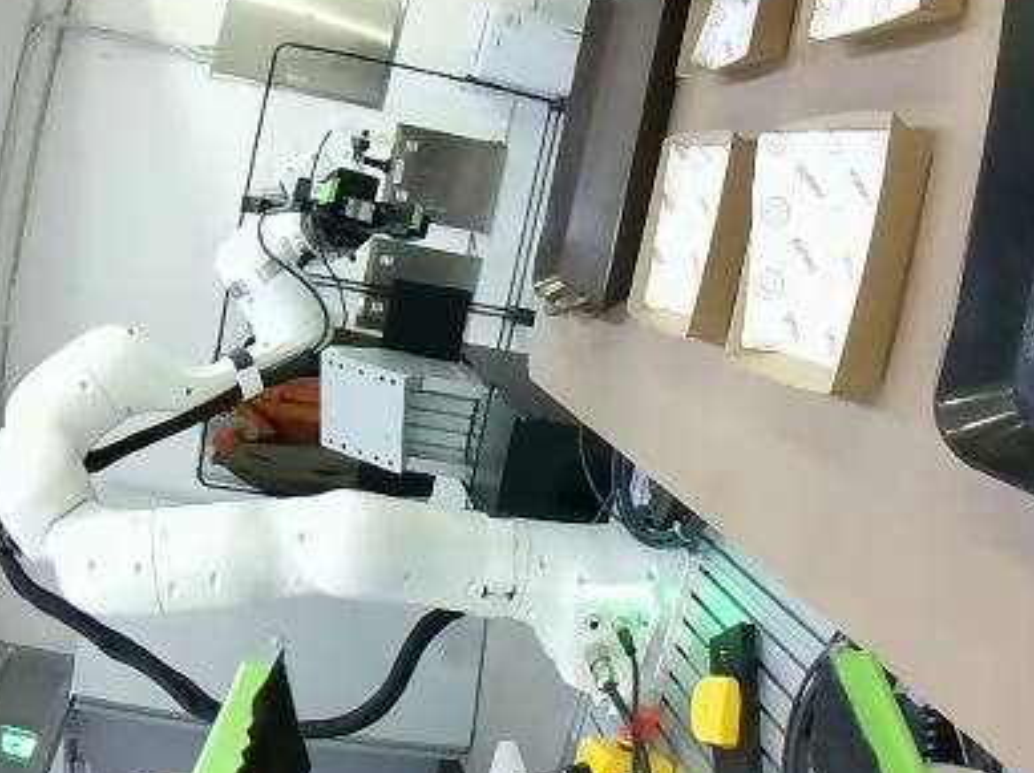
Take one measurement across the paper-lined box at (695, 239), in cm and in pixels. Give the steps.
Physical size ≈ 14.9 cm
Endpoints: (674, 332), (720, 132)
Size in pixels = √((720 - 674)² + (332 - 132)²) = 205 px
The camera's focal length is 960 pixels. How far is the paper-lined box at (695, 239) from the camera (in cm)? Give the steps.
Distance = focal length · physical size / size in pixels = 960 · 14.9 / 205 = 69.8 cm
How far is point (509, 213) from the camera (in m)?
4.71
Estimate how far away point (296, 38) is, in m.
4.22
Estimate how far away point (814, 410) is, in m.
0.52
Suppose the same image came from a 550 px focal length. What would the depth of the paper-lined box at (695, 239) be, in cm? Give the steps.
Distance = focal length · physical size / size in pixels = 550 · 14.9 / 205 = 40.0 cm
